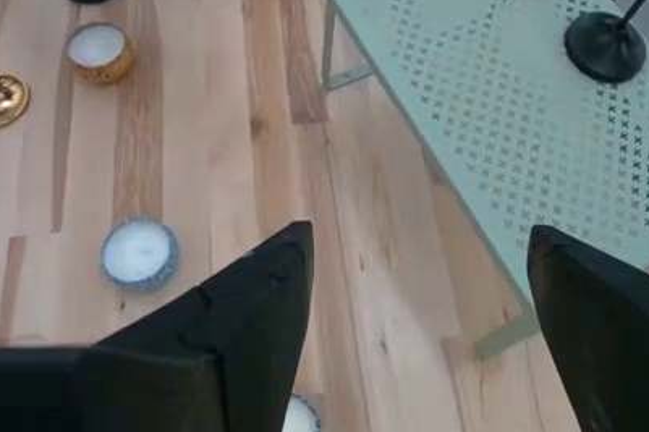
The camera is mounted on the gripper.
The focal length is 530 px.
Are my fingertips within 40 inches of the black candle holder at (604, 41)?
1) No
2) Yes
2) Yes
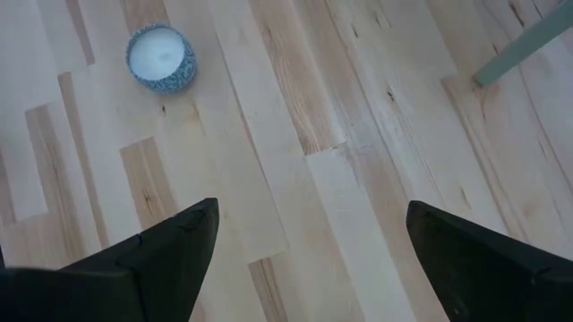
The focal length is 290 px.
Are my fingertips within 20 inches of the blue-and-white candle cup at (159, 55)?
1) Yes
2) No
1) Yes
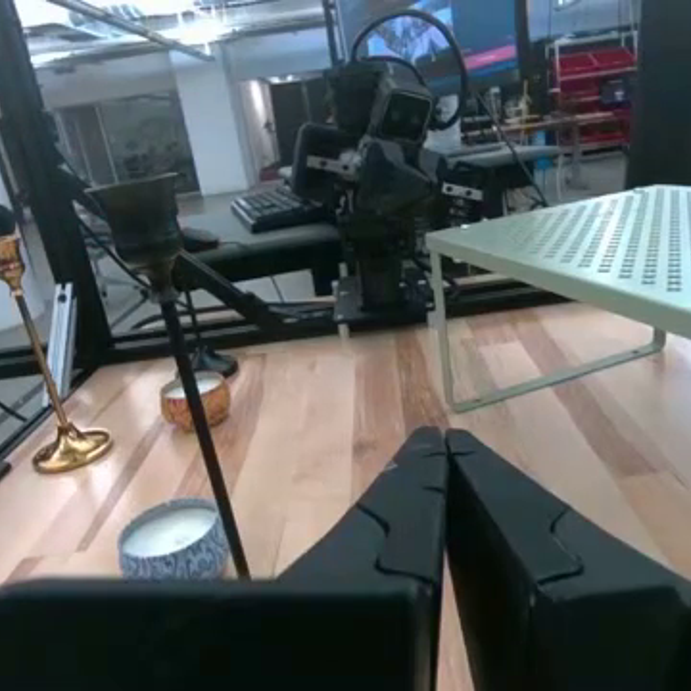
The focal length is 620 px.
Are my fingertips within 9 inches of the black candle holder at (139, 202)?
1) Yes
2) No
1) Yes
